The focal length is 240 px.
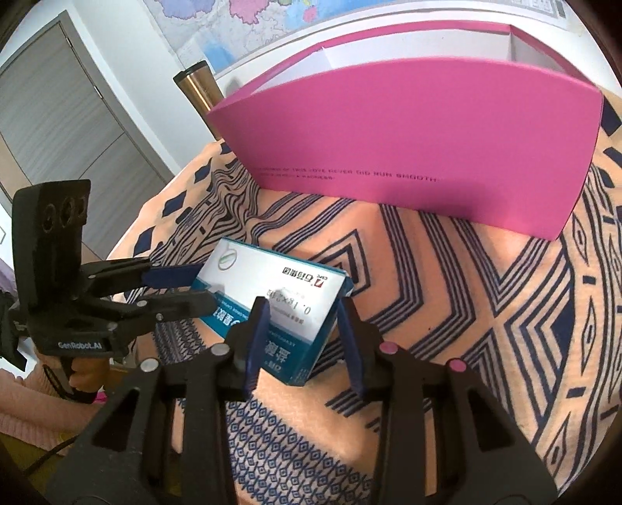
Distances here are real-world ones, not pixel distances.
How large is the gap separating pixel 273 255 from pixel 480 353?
0.429 feet

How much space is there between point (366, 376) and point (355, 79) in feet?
0.429

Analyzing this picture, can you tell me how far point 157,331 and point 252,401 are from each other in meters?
0.127

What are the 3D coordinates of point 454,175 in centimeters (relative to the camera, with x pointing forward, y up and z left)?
(11.3, 3.9, -8.7)

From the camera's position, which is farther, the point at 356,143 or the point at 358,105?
the point at 356,143

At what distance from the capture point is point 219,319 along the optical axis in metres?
0.144

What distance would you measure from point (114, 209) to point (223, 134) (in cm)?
131.7

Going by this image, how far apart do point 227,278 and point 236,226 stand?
0.089 metres

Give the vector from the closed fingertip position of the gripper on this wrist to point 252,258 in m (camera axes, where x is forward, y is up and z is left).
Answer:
(0.025, 0.027, 0.033)

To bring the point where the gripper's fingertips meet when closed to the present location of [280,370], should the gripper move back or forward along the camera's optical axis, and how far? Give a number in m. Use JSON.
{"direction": "back", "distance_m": 0.022}

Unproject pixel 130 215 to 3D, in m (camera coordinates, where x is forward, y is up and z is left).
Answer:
(1.146, 0.168, 1.016)

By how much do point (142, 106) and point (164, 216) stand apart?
3.560ft

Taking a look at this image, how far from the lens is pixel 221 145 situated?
0.447 metres

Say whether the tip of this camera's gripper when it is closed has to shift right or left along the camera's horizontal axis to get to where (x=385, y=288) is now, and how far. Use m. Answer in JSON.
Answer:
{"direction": "right", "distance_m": 0.048}

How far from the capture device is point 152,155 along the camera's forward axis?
3.801ft

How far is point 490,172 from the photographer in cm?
9.4

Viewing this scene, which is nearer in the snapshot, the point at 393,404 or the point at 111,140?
the point at 393,404

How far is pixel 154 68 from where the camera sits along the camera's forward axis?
0.603m

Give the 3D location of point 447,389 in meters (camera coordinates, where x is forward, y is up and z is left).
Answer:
(0.055, -0.046, -0.047)

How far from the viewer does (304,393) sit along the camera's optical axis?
0.110m

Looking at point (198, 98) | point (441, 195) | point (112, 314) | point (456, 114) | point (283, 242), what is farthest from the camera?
point (198, 98)

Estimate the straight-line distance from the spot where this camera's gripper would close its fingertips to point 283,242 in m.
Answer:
0.072

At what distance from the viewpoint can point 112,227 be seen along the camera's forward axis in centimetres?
106.6

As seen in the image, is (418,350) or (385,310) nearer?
(418,350)

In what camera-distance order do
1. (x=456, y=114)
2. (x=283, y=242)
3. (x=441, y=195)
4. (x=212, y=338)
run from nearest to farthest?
1. (x=456, y=114)
2. (x=441, y=195)
3. (x=212, y=338)
4. (x=283, y=242)

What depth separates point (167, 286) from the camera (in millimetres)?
176

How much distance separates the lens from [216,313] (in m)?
0.147
